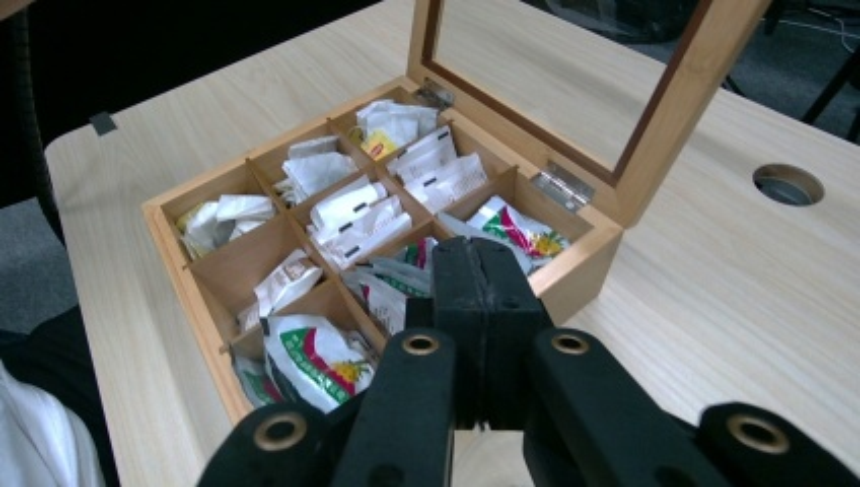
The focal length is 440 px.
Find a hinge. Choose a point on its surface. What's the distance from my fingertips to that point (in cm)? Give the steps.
Where the fingertips would meet: at (463, 268), depth ≈ 11.2 cm
Hinge: at (562, 187), depth ≈ 28.0 cm
Forward = object depth - fingertip depth = 28.0 - 11.2 = 16.8 cm
Right of the fingertips ≈ 7.6 cm
Down from the fingertips ≈ -4.2 cm
Total distance = √(forward² + right² + down²) = √(16.8² + 7.6² + (-4.2)²) = 18.9 cm
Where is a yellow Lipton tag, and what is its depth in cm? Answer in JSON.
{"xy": [378, 145], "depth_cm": 34.0}
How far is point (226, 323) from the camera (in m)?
0.276
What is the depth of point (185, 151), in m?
0.464
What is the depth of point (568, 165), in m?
0.277
